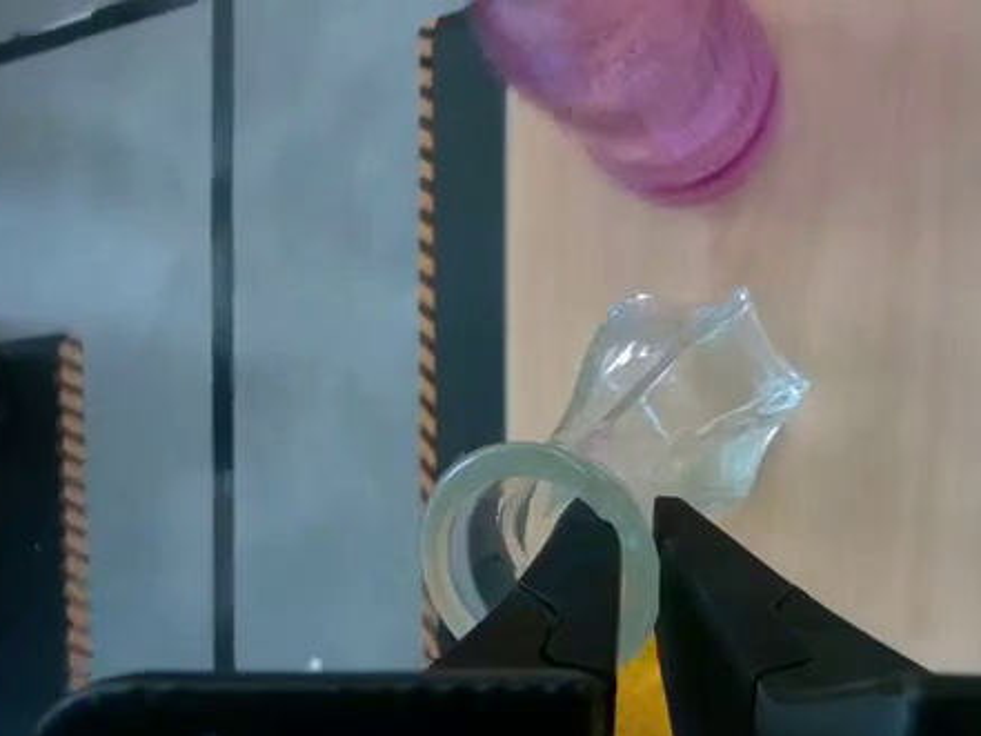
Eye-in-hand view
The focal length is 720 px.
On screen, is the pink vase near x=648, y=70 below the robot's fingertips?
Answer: no
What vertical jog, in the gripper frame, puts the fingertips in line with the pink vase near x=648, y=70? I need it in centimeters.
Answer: up 7.1 cm
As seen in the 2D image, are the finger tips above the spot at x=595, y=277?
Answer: no
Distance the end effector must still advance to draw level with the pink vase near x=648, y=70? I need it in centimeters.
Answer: 8.0 cm
